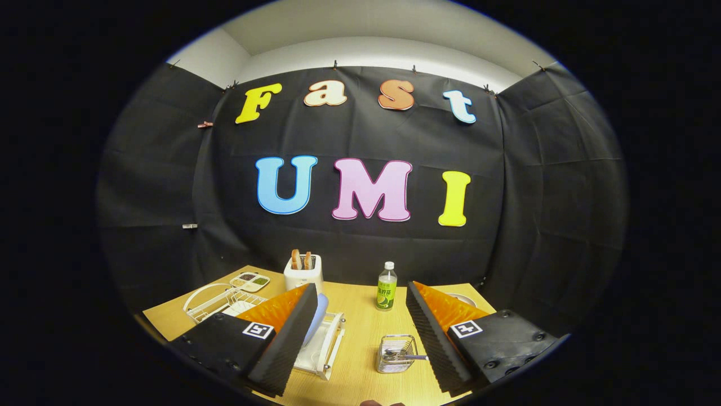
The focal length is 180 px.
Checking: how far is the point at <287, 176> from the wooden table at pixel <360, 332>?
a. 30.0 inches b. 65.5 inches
a. 30.0 inches
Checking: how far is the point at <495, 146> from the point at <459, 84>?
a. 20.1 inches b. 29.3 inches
a. 20.1 inches
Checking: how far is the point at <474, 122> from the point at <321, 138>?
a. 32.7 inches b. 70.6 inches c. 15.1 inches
a. 32.7 inches
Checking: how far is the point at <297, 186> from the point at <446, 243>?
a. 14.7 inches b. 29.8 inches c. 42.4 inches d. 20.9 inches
b. 29.8 inches
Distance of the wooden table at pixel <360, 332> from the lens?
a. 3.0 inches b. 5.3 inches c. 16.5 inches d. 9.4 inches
c. 16.5 inches
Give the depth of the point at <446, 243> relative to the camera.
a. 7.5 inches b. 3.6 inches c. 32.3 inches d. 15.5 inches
c. 32.3 inches
